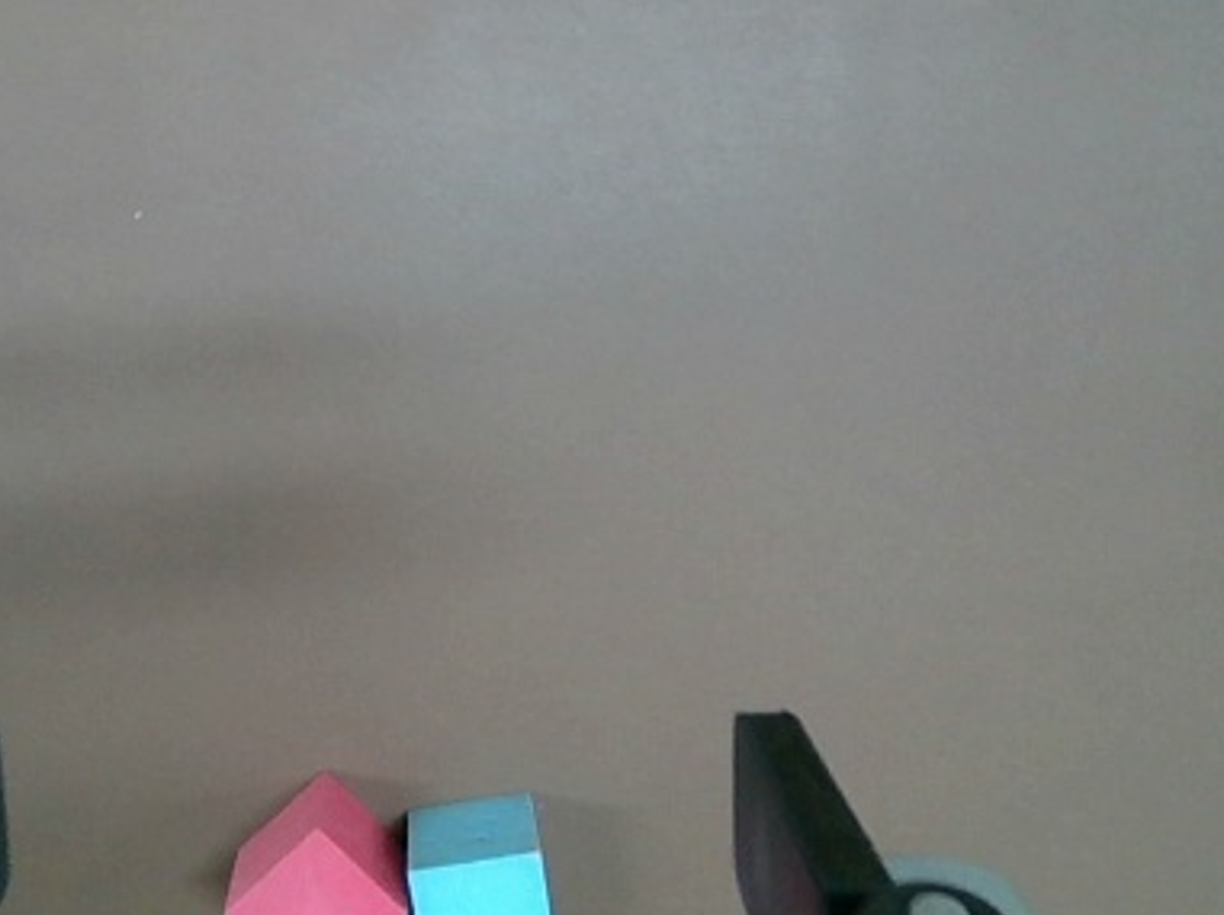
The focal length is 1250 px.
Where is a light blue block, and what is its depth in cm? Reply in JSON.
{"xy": [483, 890], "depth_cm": 56.1}
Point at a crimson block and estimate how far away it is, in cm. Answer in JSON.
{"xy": [316, 887], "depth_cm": 55.3}
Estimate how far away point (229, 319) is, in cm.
59.4
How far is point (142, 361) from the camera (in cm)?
59.3
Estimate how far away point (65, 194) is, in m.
0.587
